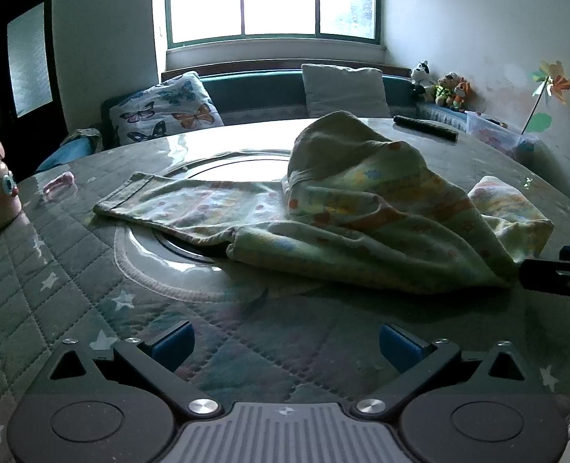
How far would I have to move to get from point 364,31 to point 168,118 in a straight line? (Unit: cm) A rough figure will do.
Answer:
~231 centimetres
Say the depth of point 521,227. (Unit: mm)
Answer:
~195 millimetres
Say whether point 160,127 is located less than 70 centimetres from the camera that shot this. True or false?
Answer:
False
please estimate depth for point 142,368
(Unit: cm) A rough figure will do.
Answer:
~7 centimetres
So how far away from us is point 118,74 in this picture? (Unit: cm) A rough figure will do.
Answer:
~154 centimetres
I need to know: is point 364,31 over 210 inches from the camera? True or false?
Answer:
False
